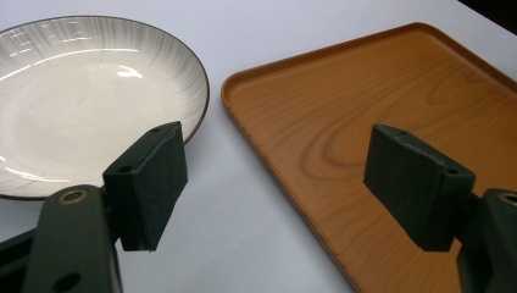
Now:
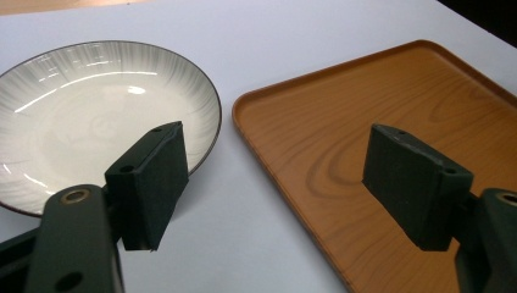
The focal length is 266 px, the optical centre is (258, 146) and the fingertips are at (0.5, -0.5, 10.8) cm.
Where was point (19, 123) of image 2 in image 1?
out of view
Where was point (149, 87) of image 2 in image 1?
[133, 65]
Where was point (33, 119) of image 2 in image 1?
[5, 97]
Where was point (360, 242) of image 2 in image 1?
[355, 225]
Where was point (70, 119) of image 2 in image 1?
[46, 97]
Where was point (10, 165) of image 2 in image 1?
out of view
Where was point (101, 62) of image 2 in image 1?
[81, 38]
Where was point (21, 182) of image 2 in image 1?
out of view
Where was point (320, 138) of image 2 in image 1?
[313, 120]
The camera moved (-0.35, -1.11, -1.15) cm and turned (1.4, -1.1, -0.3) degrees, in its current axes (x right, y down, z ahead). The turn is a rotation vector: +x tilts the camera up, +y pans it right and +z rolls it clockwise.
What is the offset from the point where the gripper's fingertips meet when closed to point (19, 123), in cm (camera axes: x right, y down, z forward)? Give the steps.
Same point in image 1: out of view, so can't triangulate
Estimated depth ~ 21.5 cm
Right of the camera ~ -19.6 cm
Down from the camera ~ -1.9 cm
Offset = (right, down, depth) - fingertips = (-19.6, -1.9, 21.5) - (0.5, -0.5, 10.8) = (-20.1, -1.4, 10.7) cm
Between the fingers? no
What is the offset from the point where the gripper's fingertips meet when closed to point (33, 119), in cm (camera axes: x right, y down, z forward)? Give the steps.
Same point in image 1: (5, 97)
Lens distortion: small
With the camera's turn undone = (5, 97) rotated by (-1.4, 1.1, 0.3) degrees = (16, 103)
Shift in x = 16 - 33 = -17 px
Pixels from centre = 16 - 258 = -242 px
Depth = (focal length * move right - pixels from centre * move ahead) / shift = (266 * (-0.35) - (-242) * (-1.15)) / (-17) = (-93.1 - 278.3) / (-17) = -371.4 / (-17) = 21.8 cm
Right of the camera ~ -18.7 cm
Down from the camera ~ -2.3 cm
Offset = (right, down, depth) - fingertips = (-18.7, -2.3, 21.8) - (0.5, -0.5, 10.8) = (-19.2, -1.8, 11.0) cm
Between the fingers? no
